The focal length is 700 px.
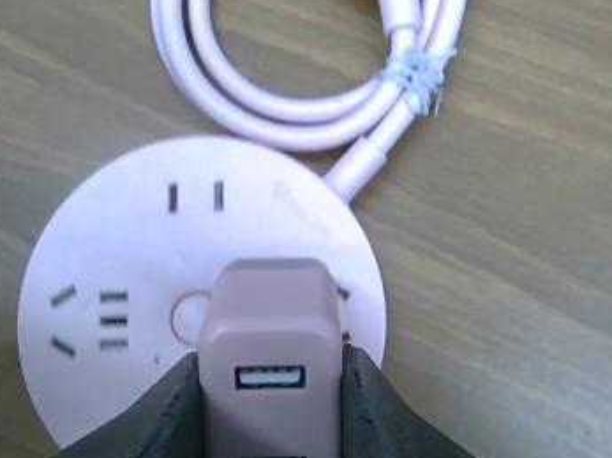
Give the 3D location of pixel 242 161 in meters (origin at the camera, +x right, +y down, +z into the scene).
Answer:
(-0.017, -0.018, 0.192)

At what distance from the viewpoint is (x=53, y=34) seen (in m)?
0.232

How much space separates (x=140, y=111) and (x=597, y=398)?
165 millimetres

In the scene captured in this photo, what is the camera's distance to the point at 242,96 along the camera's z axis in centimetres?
21.6

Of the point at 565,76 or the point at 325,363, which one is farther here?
the point at 565,76

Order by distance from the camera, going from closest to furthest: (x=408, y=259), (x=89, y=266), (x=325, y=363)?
(x=325, y=363), (x=89, y=266), (x=408, y=259)

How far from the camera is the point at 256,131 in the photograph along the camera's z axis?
212 mm

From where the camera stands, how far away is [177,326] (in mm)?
185

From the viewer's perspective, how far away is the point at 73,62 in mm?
230

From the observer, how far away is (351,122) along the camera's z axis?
20.7 centimetres

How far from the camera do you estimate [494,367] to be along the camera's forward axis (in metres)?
0.203

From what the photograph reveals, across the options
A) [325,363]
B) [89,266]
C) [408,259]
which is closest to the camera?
[325,363]

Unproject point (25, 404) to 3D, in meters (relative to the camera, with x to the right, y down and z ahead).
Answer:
(-0.088, 0.055, 0.214)

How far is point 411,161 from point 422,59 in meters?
0.031

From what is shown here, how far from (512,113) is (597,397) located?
8.8 cm

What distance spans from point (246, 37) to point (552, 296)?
12.4 centimetres

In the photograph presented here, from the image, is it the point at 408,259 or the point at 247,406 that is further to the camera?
the point at 408,259

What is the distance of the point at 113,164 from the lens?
19.4 centimetres

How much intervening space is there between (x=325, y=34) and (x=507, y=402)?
0.126 meters

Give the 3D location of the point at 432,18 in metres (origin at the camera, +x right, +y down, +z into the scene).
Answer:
(0.037, -0.061, 0.209)

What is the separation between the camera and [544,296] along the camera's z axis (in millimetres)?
205

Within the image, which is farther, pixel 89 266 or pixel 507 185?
pixel 507 185

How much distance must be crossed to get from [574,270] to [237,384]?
4.83 inches
